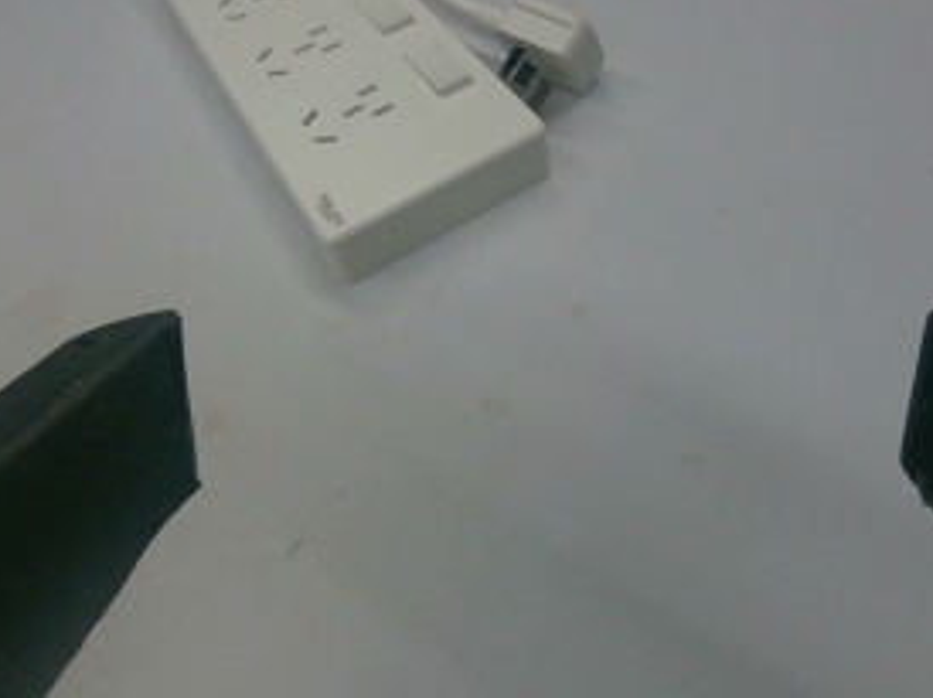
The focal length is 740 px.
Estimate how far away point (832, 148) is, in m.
0.272
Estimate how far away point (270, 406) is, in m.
0.234
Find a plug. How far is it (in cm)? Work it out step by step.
Position in the image: (553, 59)
Edges: (506, 11), (585, 90)
Apparent size = √((585 − 506)² + (90 − 11)²) = 112 px
Physical size ≈ 4.3 cm
Depth = focal length × physical size ÷ apparent size = 740 × 4.3 ÷ 112 = 28.4 cm
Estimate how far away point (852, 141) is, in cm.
27.3
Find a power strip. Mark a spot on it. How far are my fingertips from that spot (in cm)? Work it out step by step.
Where the fingertips would meet: at (534, 331), depth ≈ 11.2 cm
Power strip: at (400, 141), depth ≈ 25.8 cm
Forward = object depth − fingertip depth = 25.8 − 11.2 = 14.6 cm
Right of the fingertips ≈ -3.5 cm
Down from the fingertips ≈ -5.8 cm
Distance = √(forward² + right² + down²) = √(14.6² + (-3.5)² + (-5.8)²) = 16.1 cm
